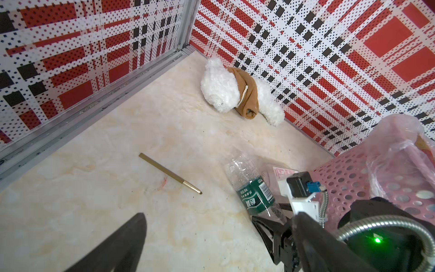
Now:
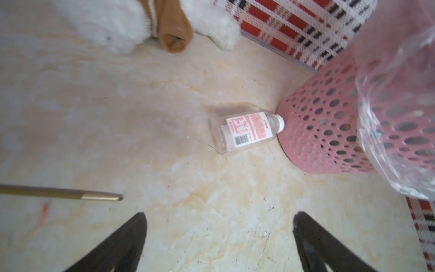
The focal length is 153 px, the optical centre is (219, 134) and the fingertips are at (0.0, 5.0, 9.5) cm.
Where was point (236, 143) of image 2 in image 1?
[278, 184]
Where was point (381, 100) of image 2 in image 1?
[384, 178]
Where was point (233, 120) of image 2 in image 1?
[276, 169]
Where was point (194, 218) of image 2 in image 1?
[240, 231]
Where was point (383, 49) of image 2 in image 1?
[381, 147]
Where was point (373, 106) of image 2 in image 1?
[379, 181]
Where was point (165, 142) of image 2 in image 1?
[230, 168]
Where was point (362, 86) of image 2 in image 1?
[370, 166]
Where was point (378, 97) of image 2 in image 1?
[382, 175]
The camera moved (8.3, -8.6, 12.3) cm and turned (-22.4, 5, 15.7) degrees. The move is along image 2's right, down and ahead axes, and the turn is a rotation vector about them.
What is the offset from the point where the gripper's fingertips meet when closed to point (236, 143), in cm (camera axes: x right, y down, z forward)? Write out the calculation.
In image 1: (278, 184)
Lens distortion: small, but non-square pixels can throw off triangulation
Depth by eye ≈ 26.1 cm
Right of the camera ≈ 2.8 cm
Down from the camera ≈ 1.4 cm
From the fingertips = (right, down, depth) - fingertips = (2.8, 1.4, 26.1) - (0.0, 5.0, 9.5) = (2.8, -3.6, 16.6) cm
Would the fingertips close on that exact spot? no
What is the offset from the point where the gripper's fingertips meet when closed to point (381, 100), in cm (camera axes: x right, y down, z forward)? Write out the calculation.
In image 1: (384, 178)
Lens distortion: small, but non-square pixels can throw off triangulation
Depth by eye ≈ 18.3 cm
Right of the camera ≈ 19.4 cm
Down from the camera ≈ -3.8 cm
From the fingertips = (right, down, depth) - fingertips = (19.4, -3.8, 18.3) - (0.0, 5.0, 9.5) = (19.4, -8.8, 8.8) cm
Would the fingertips close on that exact spot? no
